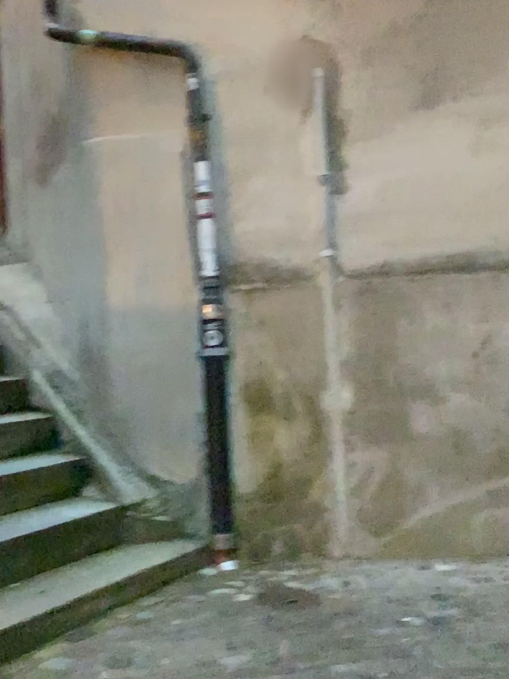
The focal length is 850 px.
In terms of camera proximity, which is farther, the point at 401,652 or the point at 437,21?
the point at 437,21

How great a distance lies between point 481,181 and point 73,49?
209 centimetres

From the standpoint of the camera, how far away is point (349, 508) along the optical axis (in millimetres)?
3886

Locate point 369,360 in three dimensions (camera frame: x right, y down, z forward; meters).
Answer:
(0.53, 0.10, 3.97)

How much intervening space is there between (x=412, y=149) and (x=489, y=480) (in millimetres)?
1604

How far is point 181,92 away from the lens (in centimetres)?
410

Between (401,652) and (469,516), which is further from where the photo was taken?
(469,516)

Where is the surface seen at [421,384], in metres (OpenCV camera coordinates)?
(0.77, 0.21, 3.97)

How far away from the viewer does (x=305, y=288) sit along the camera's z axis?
13.1 ft

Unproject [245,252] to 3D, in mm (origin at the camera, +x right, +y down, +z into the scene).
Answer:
(-43, -412, 4038)

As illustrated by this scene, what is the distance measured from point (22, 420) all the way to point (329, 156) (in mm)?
2026

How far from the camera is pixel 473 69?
416 centimetres

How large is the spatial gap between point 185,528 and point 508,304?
1.82 metres

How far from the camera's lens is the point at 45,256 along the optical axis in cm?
472

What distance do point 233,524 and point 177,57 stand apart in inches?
88.4

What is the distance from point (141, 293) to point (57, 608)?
4.98 feet

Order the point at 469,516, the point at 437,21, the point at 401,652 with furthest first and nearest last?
the point at 437,21 → the point at 469,516 → the point at 401,652

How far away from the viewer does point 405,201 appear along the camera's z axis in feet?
13.4

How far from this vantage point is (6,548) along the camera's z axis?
3.35m

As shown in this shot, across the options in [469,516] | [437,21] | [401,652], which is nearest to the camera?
[401,652]

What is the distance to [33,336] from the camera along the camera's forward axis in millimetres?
4713

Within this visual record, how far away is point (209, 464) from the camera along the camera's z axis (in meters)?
3.89
